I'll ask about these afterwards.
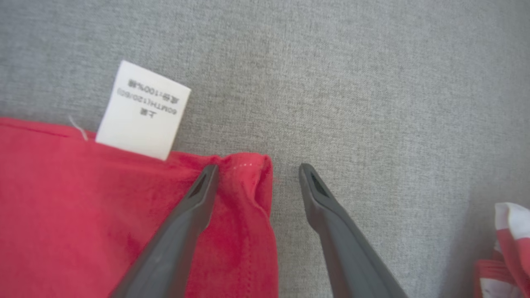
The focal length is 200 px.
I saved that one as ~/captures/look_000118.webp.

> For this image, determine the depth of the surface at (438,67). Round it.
roughly 0.13 metres
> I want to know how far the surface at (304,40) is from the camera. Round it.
roughly 0.11 metres
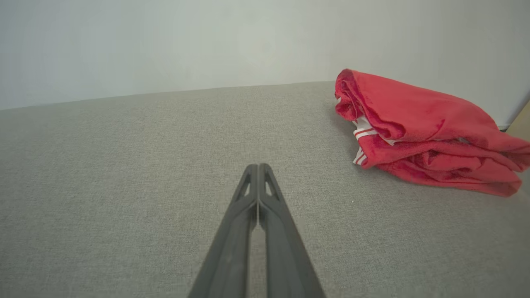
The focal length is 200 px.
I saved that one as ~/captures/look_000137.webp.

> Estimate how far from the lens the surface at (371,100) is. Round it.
roughly 0.24 metres
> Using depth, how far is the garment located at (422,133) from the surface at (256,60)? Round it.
roughly 0.50 metres
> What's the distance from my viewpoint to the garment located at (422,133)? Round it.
roughly 0.19 metres
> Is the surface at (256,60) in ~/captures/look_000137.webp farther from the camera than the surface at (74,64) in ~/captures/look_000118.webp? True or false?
true
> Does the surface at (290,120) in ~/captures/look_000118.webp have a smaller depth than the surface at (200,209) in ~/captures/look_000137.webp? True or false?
true
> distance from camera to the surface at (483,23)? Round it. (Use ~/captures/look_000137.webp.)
roughly 0.55 metres
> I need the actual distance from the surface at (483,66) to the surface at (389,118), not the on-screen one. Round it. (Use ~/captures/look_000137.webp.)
roughly 0.77 metres
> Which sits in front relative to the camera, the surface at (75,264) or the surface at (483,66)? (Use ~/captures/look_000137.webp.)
the surface at (75,264)
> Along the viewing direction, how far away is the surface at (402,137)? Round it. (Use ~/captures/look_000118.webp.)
roughly 0.12 metres
